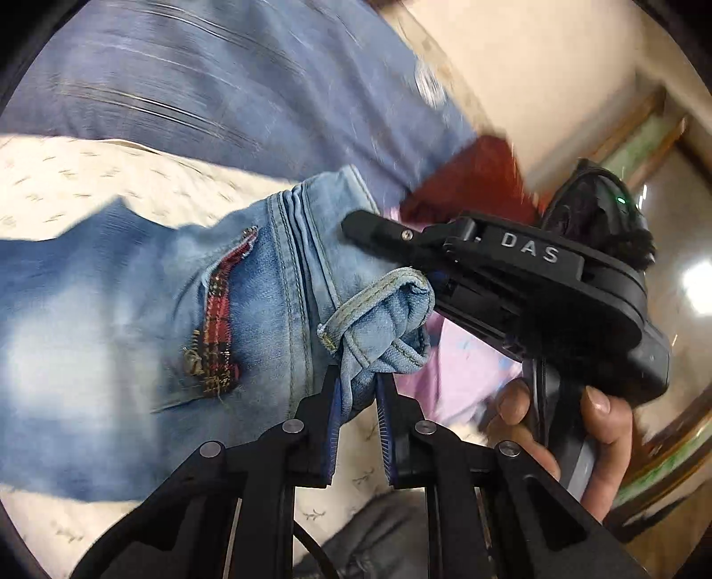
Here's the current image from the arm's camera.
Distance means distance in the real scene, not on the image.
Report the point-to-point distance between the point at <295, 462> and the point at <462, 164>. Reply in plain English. Close to 25.5 in.
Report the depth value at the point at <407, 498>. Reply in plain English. Somewhere near 9.3 in.
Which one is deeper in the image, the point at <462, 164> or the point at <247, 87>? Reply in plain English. Looks like the point at <462, 164>.
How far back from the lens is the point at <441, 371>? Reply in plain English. About 13.8 in from the camera.
